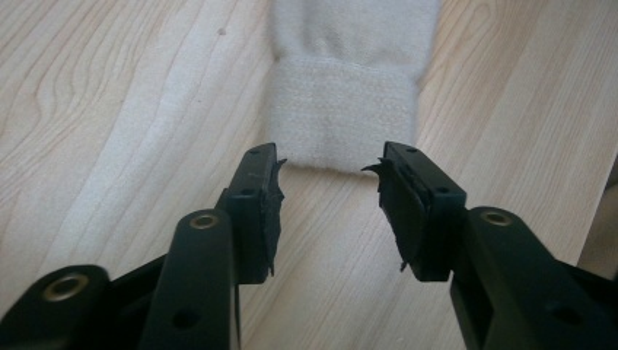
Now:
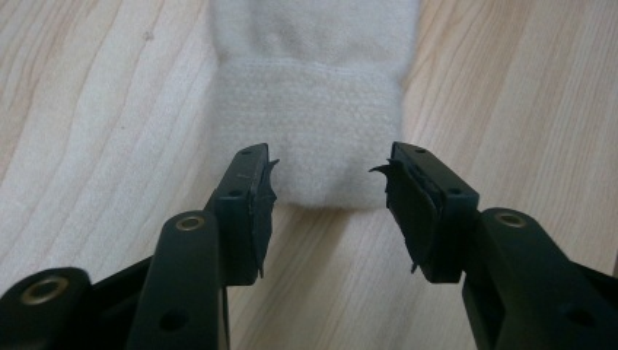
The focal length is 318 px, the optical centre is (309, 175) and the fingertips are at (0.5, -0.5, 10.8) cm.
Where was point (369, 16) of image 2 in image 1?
[396, 29]
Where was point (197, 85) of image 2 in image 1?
[258, 71]
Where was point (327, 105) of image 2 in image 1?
[359, 96]
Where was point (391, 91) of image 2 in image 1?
[409, 88]
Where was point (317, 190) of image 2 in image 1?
[349, 158]
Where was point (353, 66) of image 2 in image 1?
[381, 67]
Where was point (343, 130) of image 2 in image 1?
[370, 115]
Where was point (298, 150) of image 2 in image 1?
[337, 128]
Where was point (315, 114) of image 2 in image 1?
[350, 102]
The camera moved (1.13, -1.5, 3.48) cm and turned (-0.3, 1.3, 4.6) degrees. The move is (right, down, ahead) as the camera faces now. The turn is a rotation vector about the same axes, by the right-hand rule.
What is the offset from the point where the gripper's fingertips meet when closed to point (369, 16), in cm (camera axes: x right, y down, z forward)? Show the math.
In image 1: (396, 29)
Lens distortion: small
Corrected for the turn = (396, 29) rotated by (0.3, -1.3, -4.6) degrees = (377, 22)
Parallax in x = 377 - 369 = 8 px, too small to triangulate
Depth by eye ≈ 14.3 cm
Right of the camera = (x - centre x) × depth / focal length = (369 - 309) × 14.3 / 318 = 2.7 cm
Down from the camera = (y - centre y) × depth / focal length = (16 - 175) × 14.3 / 318 = -7.2 cm
Offset = (right, down, depth) - fingertips = (2.7, -7.2, 14.3) - (0.5, -0.5, 10.8) = (2.2, -6.7, 3.5) cm
Between the fingers? no
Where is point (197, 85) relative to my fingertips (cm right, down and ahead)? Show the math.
In image 1: (258, 71)
Lens distortion: small
Corrected for the turn = (258, 71) rotated by (0.3, -1.3, -4.6) degrees = (242, 73)
Parallax in x = 242 - 197 = 45 px
Pixels from centre = 242 - 309 = -67 px
Depth = (focal length × move right - pixels from centre × move ahead) / parallax = (318 × 1.13 - (-67) × 3.48) / 45 = (359.34 - (-233.16)) / 45 = 592.5 / 45 = 13.2 cm
Right of the camera = (x - centre x) × depth / focal length = (197 - 309) × 13.2 / 318 = -4.6 cm
Down from the camera = (y - centre y) × depth / focal length = (85 - 175) × 13.2 / 318 = -3.7 cm
Offset = (right, down, depth) - fingertips = (-4.6, -3.7, 13.2) - (0.5, -0.5, 10.8) = (-5.1, -3.2, 2.4) cm
Between the fingers? no
